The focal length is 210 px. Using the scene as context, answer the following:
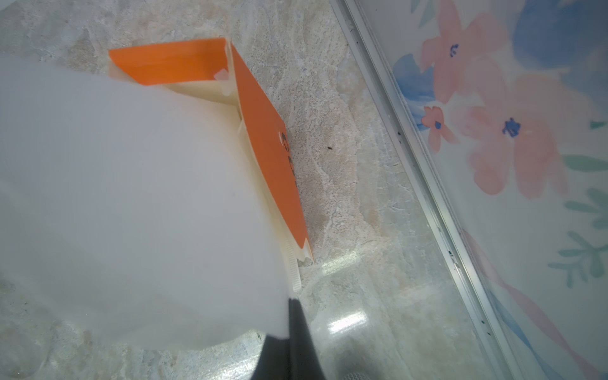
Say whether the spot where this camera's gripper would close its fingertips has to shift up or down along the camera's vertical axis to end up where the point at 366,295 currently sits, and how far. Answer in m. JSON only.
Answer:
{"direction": "down", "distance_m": 0.046}

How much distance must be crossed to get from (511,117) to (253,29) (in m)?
0.223

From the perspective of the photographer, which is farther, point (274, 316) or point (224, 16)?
point (224, 16)

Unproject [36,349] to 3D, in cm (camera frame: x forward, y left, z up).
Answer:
(23.8, 28.2, -16.9)

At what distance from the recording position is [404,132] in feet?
0.820

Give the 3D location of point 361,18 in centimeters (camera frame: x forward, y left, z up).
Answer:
(25.1, -8.7, 18.9)

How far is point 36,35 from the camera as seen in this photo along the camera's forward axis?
0.766 ft

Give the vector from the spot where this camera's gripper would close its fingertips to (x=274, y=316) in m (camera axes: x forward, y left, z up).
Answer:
(-0.009, 0.004, 0.003)

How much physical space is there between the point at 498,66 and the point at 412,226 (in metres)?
0.127

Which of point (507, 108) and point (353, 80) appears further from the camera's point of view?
point (353, 80)

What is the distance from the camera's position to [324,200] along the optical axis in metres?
0.210

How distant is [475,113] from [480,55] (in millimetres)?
40

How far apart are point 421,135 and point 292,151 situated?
0.509 feet

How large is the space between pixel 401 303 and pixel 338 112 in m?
0.183

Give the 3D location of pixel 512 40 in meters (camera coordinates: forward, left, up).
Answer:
(0.124, -0.131, 0.081)

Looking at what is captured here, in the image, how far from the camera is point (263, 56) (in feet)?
0.698

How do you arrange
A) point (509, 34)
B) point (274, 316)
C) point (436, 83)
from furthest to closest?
point (436, 83)
point (509, 34)
point (274, 316)

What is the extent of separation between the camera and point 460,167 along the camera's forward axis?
0.673ft

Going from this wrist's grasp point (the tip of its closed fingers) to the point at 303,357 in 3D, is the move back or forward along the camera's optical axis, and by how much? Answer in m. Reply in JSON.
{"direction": "back", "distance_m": 0.032}

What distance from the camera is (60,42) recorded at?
23.1 cm

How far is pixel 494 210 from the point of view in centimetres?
18.6

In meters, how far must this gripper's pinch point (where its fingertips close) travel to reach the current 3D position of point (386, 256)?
0.147

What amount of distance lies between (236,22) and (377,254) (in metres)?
0.258

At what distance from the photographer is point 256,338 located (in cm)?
21.6

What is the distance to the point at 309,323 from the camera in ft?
0.694

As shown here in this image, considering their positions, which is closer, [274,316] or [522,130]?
[274,316]

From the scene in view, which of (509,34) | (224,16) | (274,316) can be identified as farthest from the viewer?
(224,16)
